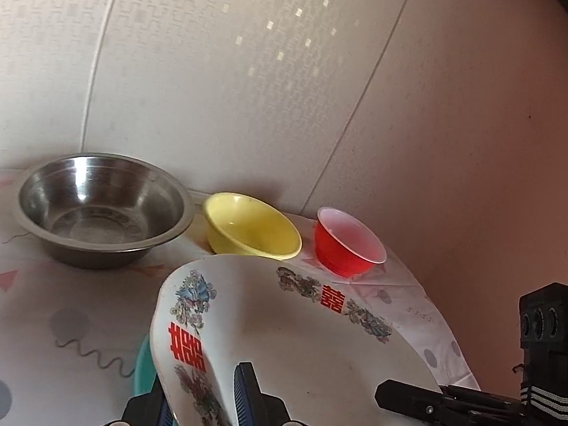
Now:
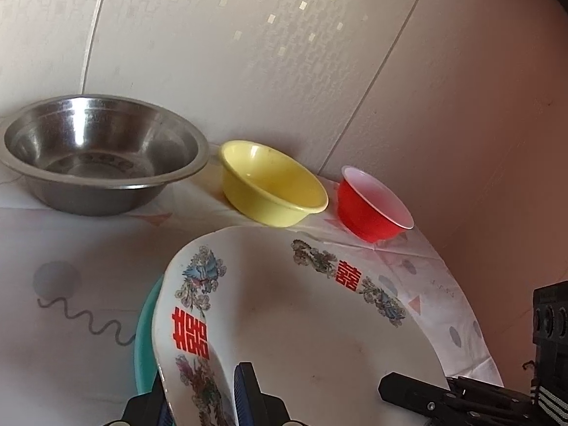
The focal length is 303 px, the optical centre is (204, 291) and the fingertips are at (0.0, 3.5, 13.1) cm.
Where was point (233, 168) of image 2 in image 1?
[215, 224]
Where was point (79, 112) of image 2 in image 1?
[80, 170]
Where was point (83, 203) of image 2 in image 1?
[89, 260]
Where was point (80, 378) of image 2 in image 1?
[92, 403]
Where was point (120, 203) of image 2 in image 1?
[119, 260]
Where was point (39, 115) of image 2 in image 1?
[46, 174]
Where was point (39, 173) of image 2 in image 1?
[49, 236]
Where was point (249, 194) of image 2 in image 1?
[229, 246]
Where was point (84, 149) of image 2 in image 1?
[86, 204]
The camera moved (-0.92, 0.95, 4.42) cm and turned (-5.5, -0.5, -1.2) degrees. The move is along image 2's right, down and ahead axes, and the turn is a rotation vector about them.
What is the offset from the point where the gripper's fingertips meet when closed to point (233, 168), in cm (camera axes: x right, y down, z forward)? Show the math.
Match in image 1: (215, 224)
Lens distortion: too large to triangulate
Depth ≈ 24.1 cm
Right of the camera ≈ 2.4 cm
Down from the camera ≈ -10.4 cm
From the fingertips = (right, down, depth) - fingertips = (2.4, -10.4, 24.1) - (0.0, 3.5, 13.1) = (2.4, -13.9, 11.0) cm
Would the fingertips close on that exact spot? no
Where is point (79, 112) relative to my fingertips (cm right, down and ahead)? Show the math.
Match in image 1: (80, 170)
Lens distortion: too large to triangulate
Depth ≈ 23.0 cm
Right of the camera ≈ -11.8 cm
Down from the camera ≈ -16.9 cm
From the fingertips = (right, down, depth) - fingertips = (-11.8, -16.9, 23.0) - (0.0, 3.5, 13.1) = (-11.8, -20.4, 9.9) cm
Would the fingertips close on that exact spot? no
